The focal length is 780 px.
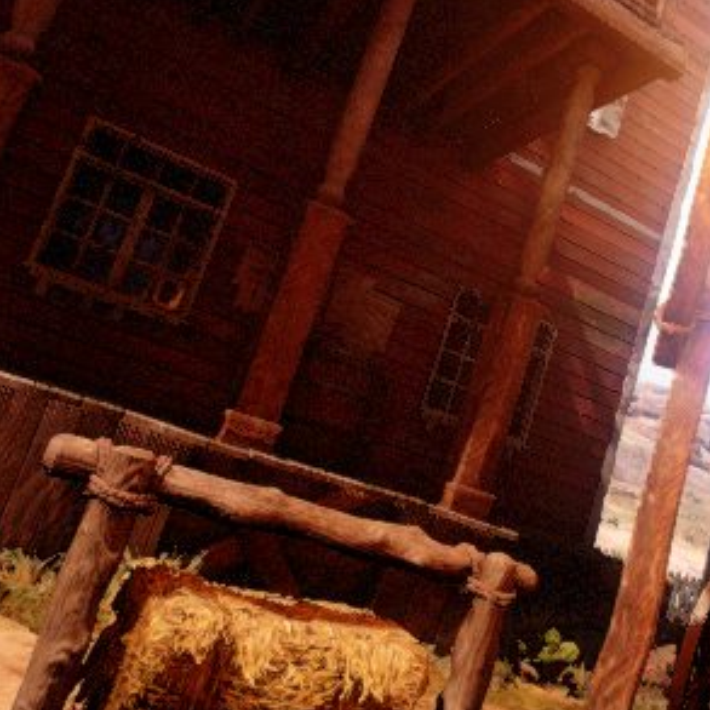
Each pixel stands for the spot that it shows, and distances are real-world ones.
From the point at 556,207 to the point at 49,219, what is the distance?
174 inches

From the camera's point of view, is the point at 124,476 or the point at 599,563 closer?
the point at 124,476

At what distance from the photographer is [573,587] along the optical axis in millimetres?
9588

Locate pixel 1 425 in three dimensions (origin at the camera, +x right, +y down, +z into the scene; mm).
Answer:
(-1843, 366, 4374)

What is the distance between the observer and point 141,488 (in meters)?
2.69

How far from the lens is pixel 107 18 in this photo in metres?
7.41

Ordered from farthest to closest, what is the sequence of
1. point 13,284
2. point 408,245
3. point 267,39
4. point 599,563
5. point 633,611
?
point 599,563 > point 408,245 > point 267,39 > point 13,284 > point 633,611

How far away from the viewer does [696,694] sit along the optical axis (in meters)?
4.10

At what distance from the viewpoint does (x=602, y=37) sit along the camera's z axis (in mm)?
5528

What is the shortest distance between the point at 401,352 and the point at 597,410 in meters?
2.71

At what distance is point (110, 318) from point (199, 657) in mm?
5159

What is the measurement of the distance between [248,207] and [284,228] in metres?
0.41

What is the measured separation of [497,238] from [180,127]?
3.61m

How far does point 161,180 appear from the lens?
304 inches

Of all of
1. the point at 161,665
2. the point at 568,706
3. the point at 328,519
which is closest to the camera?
the point at 161,665

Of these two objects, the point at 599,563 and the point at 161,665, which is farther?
the point at 599,563

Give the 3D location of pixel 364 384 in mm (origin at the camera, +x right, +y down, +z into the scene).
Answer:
(121, 247, 6840)

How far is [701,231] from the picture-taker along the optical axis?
10.4ft

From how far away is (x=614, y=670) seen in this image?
3.30m

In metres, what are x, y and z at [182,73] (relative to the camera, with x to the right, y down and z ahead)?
(-1.60, -2.71, 7.64)

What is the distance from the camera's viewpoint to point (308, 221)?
512 centimetres

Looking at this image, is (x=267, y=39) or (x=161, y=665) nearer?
(x=161, y=665)

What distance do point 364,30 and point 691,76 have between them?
531cm
